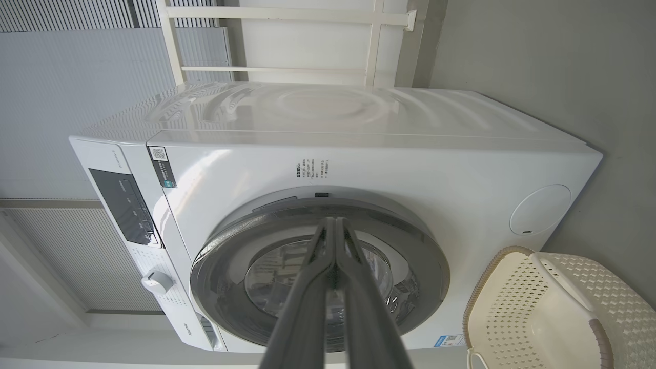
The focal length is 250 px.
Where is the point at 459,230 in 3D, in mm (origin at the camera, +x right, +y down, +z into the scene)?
(215, 76, 405)

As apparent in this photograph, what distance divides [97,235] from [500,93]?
180.1cm

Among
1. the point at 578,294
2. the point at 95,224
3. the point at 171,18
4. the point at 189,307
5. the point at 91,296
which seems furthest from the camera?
the point at 91,296

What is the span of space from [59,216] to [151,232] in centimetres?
131.6

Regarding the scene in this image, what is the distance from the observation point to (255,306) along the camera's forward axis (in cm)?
48.5

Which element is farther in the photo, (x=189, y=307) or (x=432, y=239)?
(x=189, y=307)

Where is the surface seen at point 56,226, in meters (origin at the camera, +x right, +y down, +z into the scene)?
(-1.403, 0.211, 1.193)

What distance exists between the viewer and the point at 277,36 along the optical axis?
0.910 m

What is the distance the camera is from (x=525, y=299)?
0.464 meters

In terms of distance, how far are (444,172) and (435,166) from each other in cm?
1.8

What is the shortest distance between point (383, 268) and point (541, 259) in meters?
0.222

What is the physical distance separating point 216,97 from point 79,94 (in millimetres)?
858

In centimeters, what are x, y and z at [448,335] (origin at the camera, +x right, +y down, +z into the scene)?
(29.6, 37.5, 60.4)

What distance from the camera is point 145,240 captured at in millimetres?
399

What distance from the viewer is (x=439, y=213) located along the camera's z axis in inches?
15.12

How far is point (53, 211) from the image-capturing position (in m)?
1.150

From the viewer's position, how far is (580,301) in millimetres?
277

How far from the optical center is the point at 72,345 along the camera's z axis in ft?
4.500

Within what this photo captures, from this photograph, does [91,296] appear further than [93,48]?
Yes

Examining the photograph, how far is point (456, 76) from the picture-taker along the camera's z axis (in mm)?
726

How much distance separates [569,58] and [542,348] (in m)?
0.535

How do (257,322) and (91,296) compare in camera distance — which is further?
(91,296)

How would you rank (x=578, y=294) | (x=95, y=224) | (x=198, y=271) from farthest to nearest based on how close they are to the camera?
1. (x=95, y=224)
2. (x=198, y=271)
3. (x=578, y=294)
